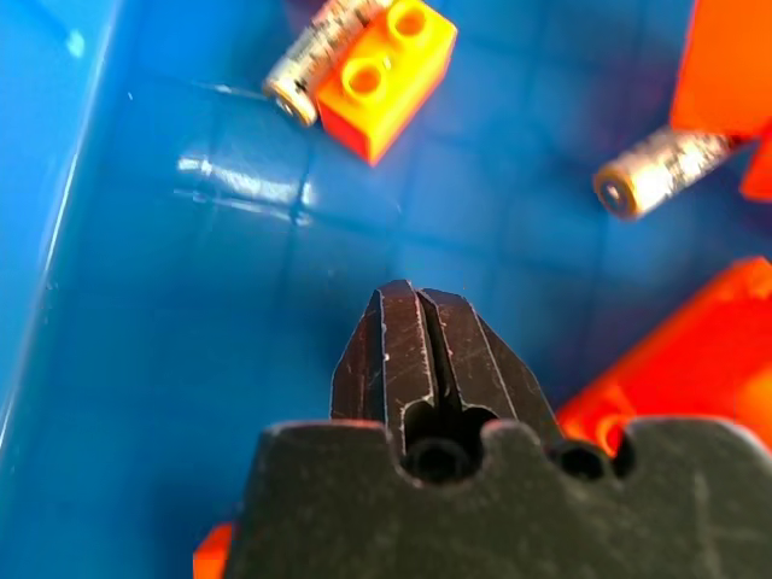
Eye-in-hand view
Q: If a robot told to pick up whichever of the orange brick seen at (395, 63) or the battery seen at (671, 159) is on the right grabbed the wrong one, which did it grab? Format: JSON
A: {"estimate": "the orange brick"}
Q: Assuming the lens faces south, is the orange brick seen at (395, 63) west or east of the battery seen at (671, 159)? Format: JSON
A: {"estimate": "east"}
